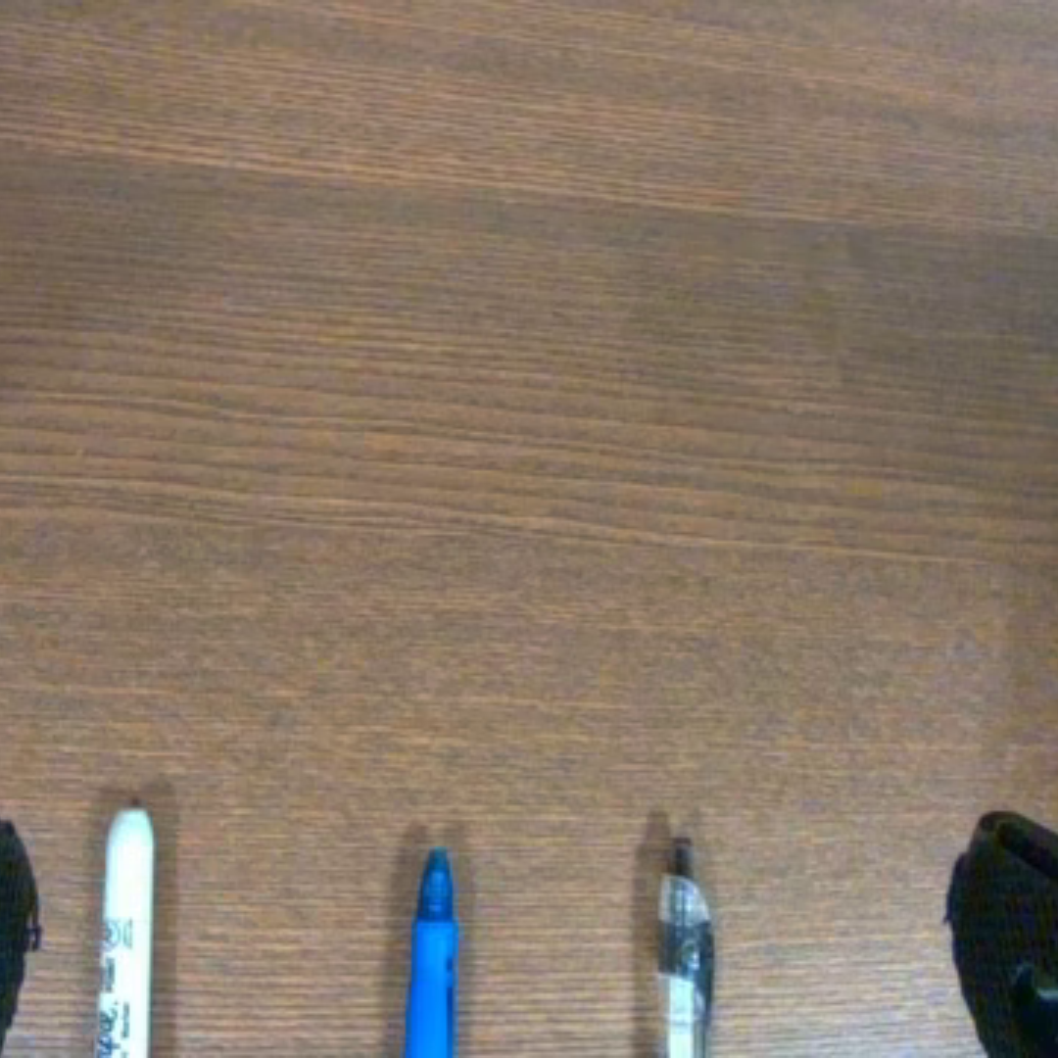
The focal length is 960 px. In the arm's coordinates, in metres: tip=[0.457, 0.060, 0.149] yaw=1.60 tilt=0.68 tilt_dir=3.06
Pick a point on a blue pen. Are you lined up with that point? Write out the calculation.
Blue pen: at (436, 930)
Where the gripper would land, going straight down: (450, 792)
Offset right in the picture ≈ -0.003 m
Offset up in the picture ≈ -0.032 m
Picture right, in the arm's axes = (cos(yaw), sin(yaw)) = (cos(1.60), sin(1.60)) = (-0.029, 1.000)
Picture up, in the arm's axes = (-sin(yaw), cos(yaw)) = (-1.000, -0.029)
Move = offset right * picture right + offset up * picture up = -0.003 * (-0.029, 1.000) + (-0.032) * (-1.000, -0.029) = (0.032, -0.002) m
Goal = tip + move = (0.457, 0.060) + (0.032, -0.002) = (0.489, 0.058) m
Distance to move = sqrt(0.032^2 + (-0.002)^2) = 0.032 m
Lined up (within 0.02 m)? 0.032 >= 0.02, so no
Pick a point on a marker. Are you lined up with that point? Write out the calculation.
Marker: at (130, 983)
Where the gripper would land, going straight down: (450, 792)
Offset right in the picture ≈ -0.075 m
Offset up in the picture ≈ -0.045 m
Picture right, in the arm's axes = (cos(yaw), sin(yaw)) = (cos(1.60), sin(1.60)) = (-0.029, 1.000)
Picture up, in the arm's axes = (-sin(yaw), cos(yaw)) = (-1.000, -0.029)
Move = offset right * picture right + offset up * picture up = -0.075 * (-0.029, 1.000) + (-0.045) * (-1.000, -0.029) = (0.047, -0.074) m
Goal = tip + move = (0.457, 0.060) + (0.047, -0.074) = (0.504, -0.014) m
Distance to move = sqrt(0.047^2 + (-0.074)^2) = 0.088 m
Lined up (within 0.02 m)? 0.088 >= 0.02, so no
